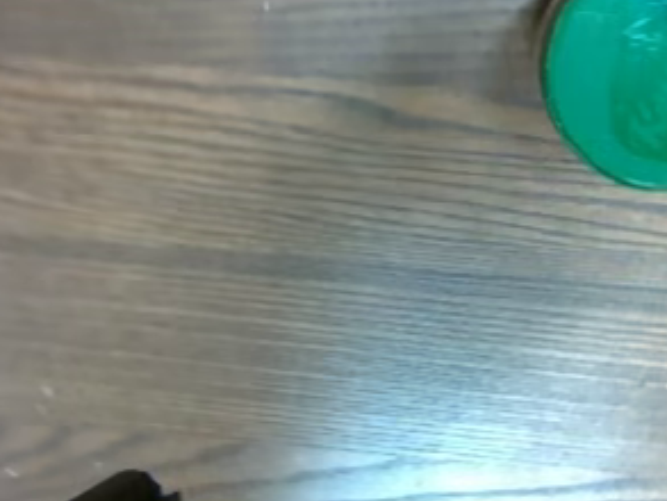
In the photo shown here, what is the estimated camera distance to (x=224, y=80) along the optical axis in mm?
297

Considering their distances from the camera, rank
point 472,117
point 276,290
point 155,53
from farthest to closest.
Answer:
1. point 276,290
2. point 155,53
3. point 472,117

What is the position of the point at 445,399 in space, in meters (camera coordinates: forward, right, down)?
(0.319, 0.049, 0.065)

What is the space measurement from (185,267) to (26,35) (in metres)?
0.107

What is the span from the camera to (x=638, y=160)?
191mm

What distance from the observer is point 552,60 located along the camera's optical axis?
0.188m

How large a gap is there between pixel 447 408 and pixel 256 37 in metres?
0.172

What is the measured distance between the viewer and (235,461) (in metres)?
0.352

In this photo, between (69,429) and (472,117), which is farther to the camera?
(69,429)

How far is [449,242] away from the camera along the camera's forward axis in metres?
0.297

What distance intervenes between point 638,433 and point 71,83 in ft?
0.899

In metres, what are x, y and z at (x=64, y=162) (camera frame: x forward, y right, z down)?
(0.322, -0.106, -0.035)

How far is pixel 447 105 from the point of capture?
280mm

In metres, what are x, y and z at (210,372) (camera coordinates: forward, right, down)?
(0.339, -0.052, 0.053)

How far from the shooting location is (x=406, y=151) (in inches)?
11.39

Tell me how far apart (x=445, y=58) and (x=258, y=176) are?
8.8 cm

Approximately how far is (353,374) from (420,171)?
0.311 feet

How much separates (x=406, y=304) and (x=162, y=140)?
11.7cm

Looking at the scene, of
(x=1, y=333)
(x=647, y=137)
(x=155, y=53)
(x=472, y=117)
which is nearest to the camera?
(x=647, y=137)

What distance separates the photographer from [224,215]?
0.314 meters

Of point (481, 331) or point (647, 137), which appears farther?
point (481, 331)

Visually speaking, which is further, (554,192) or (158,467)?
(158,467)

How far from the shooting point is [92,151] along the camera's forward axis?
318 mm
